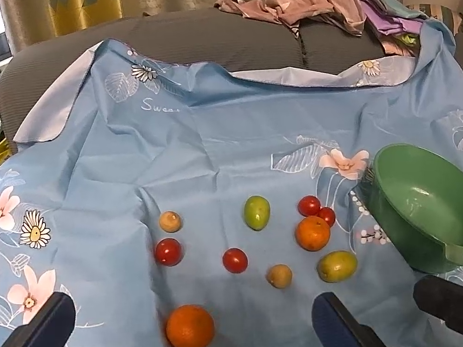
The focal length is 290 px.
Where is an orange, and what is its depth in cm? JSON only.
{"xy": [189, 326], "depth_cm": 23.9}
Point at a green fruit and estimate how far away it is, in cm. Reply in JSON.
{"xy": [256, 213], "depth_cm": 34.5}
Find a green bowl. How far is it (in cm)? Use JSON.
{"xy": [422, 200], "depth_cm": 35.7}
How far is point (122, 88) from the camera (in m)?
0.552
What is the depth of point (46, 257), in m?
0.333
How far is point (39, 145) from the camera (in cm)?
54.7
